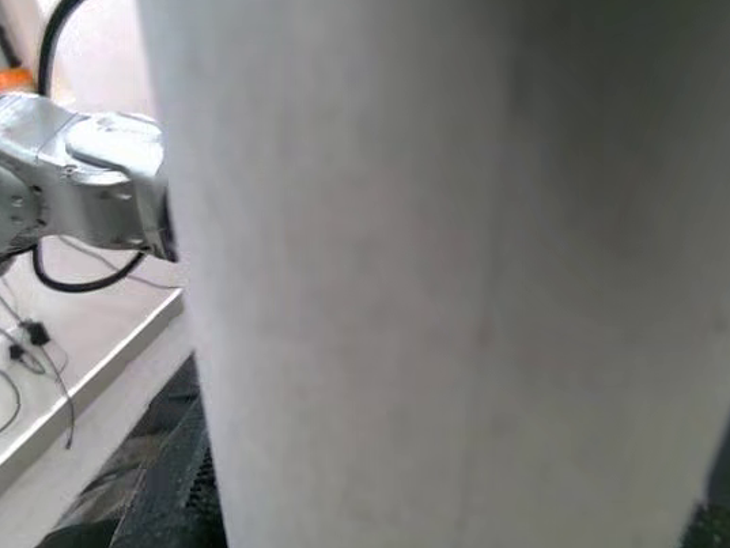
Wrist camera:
quick q: the spot at pixel (x=279, y=511) under 3.2 cm from the cam? Format: JSON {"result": false}
How far is the spot at pixel (x=571, y=547) from me, looking through this camera in cm? Format: JSON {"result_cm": 5.7}
Let me know the depth of the spot at pixel (x=484, y=176). Measure in cm. Format: JSON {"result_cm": 4.3}
How far is the spot at pixel (x=279, y=511) away from the spot at pixel (x=264, y=498) in cm? Format: JSON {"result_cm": 0.2}
How far from the camera would you say the spot at pixel (x=445, y=184) is in cm? Format: JSON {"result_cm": 4.4}
What's the 3D distance the spot at pixel (x=445, y=184) to the spot at pixel (x=282, y=212) in cm? Format: JSON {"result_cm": 1.4}
